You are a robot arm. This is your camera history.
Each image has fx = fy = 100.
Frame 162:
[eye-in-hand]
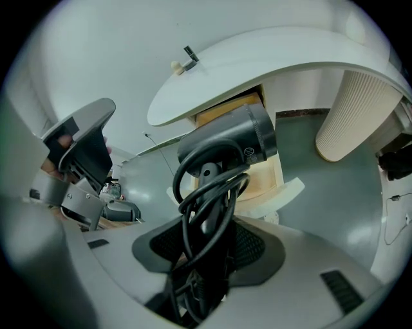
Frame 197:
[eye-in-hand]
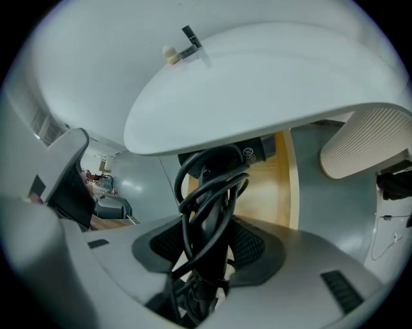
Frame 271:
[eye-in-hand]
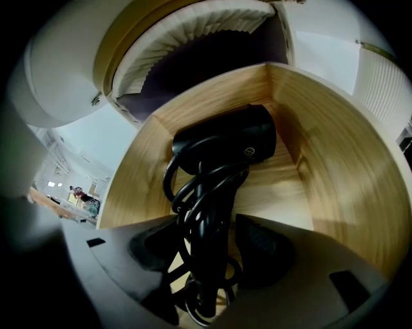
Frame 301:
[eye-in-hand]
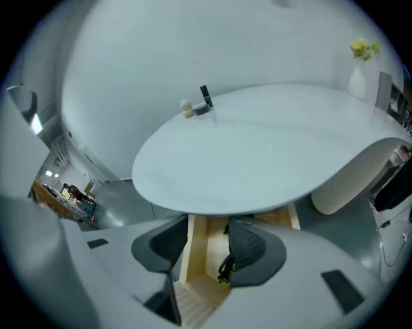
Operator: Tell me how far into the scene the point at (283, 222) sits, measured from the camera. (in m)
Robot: Relative to the camera, the point at (283, 222) sits at a depth of 0.157 metres.
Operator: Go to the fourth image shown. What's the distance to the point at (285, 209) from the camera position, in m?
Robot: The distance between the lens and the point at (285, 209) is 0.159 metres.
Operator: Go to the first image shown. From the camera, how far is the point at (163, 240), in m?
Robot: The point at (163, 240) appears at a camera distance of 0.062 metres.
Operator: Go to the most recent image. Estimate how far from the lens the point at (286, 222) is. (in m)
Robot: In camera coordinates, the point at (286, 222) has a depth of 0.145 metres.
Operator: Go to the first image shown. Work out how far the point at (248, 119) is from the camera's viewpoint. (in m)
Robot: The scene depth at the point at (248, 119) is 0.092 metres.
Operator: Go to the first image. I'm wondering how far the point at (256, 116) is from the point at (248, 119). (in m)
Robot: distance from the point at (248, 119) to the point at (256, 116) is roughly 0.009 metres
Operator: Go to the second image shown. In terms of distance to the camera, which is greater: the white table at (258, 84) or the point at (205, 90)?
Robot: Between the white table at (258, 84) and the point at (205, 90), the more distant from the lens is the point at (205, 90).
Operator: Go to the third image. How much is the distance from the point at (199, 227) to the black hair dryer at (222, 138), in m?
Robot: The straight-line distance between the point at (199, 227) and the black hair dryer at (222, 138) is 0.089 metres.
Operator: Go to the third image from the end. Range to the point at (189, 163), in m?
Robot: The distance between the camera and the point at (189, 163) comes out to 0.101 metres.
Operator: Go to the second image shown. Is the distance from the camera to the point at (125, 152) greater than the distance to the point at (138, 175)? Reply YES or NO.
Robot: YES
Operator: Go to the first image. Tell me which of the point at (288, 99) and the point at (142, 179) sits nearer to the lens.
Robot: Between the point at (142, 179) and the point at (288, 99), the nearer to the camera turns out to be the point at (288, 99).
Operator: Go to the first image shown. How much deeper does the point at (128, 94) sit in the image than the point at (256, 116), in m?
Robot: The additional distance from the camera to the point at (128, 94), beyond the point at (256, 116), is 0.561 metres.
